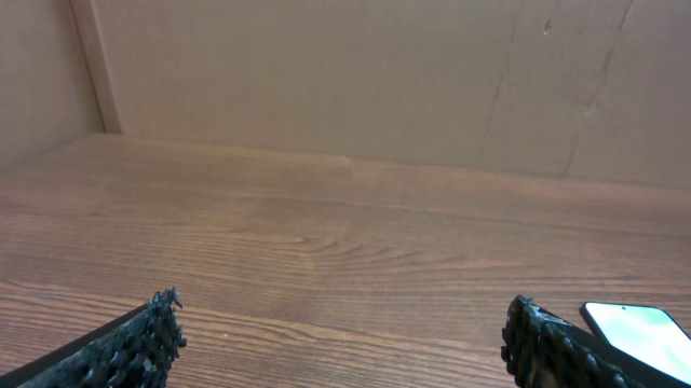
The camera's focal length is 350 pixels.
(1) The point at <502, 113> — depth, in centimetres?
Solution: The point at <502, 113> appears at a camera distance of 56.5 centimetres.
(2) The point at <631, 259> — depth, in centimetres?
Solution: The point at <631, 259> appears at a camera distance of 40.4 centimetres.
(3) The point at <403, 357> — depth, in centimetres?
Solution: The point at <403, 357> appears at a camera distance of 27.9 centimetres.
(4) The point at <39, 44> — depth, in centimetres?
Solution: The point at <39, 44> appears at a camera distance of 56.2 centimetres.
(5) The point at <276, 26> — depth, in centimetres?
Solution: The point at <276, 26> appears at a camera distance of 54.8 centimetres.
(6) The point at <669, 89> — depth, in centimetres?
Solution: The point at <669, 89> appears at a camera distance of 51.8 centimetres.
